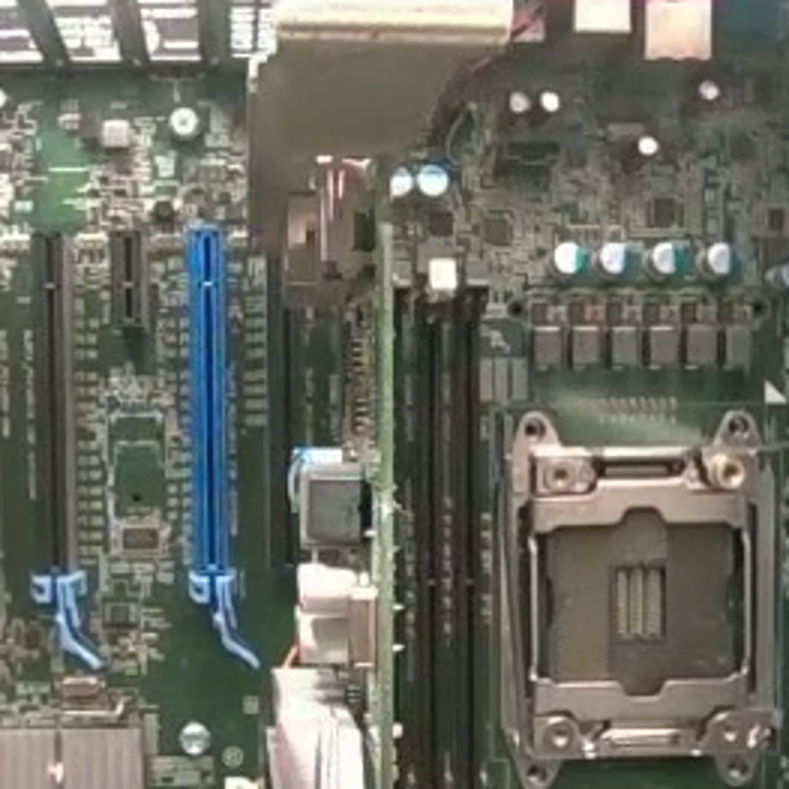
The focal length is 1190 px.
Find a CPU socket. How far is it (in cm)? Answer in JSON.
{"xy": [634, 550], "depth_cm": 31.8}
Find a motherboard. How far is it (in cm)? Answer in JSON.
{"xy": [634, 322], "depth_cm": 31.8}
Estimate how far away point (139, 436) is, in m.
0.32
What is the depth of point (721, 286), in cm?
31.8
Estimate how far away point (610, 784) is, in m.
0.32
